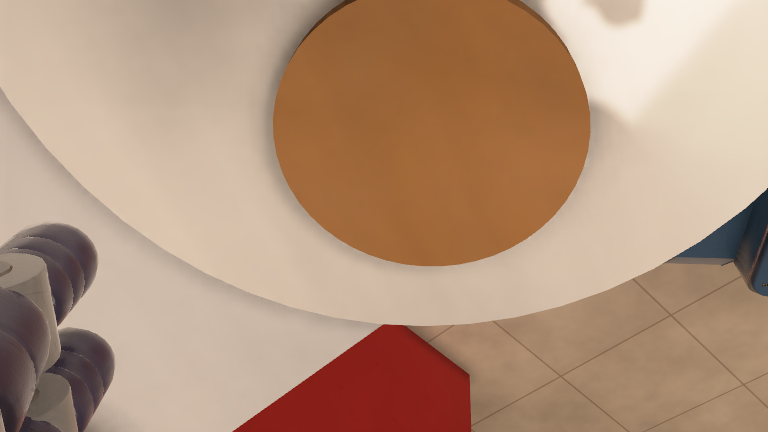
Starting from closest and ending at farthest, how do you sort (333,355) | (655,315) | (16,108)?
(16,108)
(333,355)
(655,315)

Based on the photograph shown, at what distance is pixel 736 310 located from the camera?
4.669 feet

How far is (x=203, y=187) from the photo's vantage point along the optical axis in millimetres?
235

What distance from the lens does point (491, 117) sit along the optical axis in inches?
7.91

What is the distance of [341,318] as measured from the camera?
266 mm

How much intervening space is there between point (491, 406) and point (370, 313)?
150.2 cm

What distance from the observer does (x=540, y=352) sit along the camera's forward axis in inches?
60.83

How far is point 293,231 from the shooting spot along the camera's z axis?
0.243 m

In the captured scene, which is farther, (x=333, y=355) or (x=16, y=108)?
(x=333, y=355)

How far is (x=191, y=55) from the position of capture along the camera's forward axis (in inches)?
8.11

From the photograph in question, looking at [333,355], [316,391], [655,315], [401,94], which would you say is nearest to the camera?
[401,94]

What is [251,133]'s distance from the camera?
22.0 centimetres

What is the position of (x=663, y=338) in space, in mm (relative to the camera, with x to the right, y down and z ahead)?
(636, 279, 1487)

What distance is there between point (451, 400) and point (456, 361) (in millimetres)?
122

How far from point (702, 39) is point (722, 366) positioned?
1.556 m

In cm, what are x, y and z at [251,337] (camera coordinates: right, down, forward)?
(-6.1, 5.6, 30.3)

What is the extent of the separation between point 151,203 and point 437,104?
11.4 centimetres

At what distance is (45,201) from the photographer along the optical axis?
0.267 m

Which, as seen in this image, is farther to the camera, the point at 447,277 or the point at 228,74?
the point at 447,277

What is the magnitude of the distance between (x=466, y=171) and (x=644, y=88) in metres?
0.060

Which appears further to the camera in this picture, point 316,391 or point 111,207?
point 316,391

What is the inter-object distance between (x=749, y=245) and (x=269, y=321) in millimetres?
985

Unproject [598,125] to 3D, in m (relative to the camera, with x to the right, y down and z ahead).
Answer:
(0.068, -0.029, 0.208)
